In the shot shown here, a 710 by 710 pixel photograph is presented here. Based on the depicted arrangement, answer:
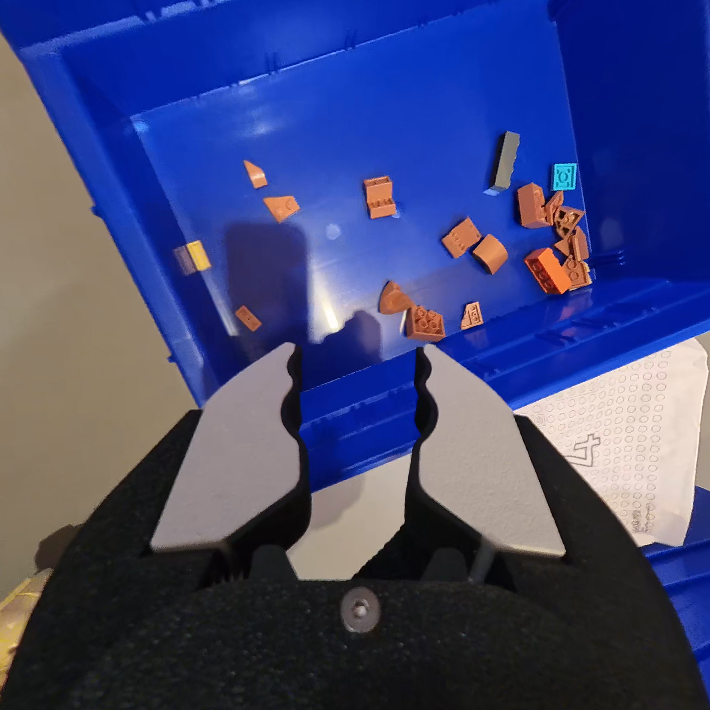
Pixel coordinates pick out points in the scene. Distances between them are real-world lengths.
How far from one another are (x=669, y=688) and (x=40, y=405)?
29.8 centimetres

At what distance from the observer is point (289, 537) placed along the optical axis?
0.074 meters

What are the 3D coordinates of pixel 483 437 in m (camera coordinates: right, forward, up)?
(0.032, 0.085, -0.021)

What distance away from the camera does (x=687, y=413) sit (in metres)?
0.255

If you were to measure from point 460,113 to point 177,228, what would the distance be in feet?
0.619

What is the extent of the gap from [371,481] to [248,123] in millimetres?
250

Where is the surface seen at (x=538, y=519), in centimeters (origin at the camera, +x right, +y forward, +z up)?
(3.6, 6.5, -3.2)

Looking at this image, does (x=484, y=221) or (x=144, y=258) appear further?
(x=484, y=221)

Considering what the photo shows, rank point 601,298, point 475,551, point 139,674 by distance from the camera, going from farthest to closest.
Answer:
point 601,298, point 475,551, point 139,674

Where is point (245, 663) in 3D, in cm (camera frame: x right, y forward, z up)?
(-1.4, 4.3, -4.0)

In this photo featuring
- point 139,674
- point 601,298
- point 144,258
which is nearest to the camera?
point 139,674

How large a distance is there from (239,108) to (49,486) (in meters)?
0.267

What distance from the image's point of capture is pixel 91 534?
62 millimetres

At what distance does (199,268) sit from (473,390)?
0.600 feet

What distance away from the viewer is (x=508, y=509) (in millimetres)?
67

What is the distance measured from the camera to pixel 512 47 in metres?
0.221

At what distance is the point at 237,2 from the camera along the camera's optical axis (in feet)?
0.522

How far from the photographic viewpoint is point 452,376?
4.23 inches

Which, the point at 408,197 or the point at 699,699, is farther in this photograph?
the point at 408,197

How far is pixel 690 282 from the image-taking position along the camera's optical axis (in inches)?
7.78

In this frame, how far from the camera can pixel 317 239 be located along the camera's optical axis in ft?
0.735

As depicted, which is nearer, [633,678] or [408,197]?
[633,678]

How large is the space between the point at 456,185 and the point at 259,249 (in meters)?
0.135
